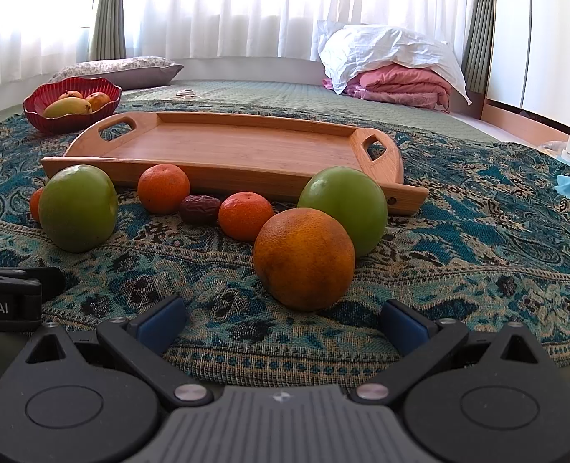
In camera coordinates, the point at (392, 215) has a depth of 25.5 cm.
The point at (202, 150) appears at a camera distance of 33.9 cm.
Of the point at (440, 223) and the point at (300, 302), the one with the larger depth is the point at (440, 223).
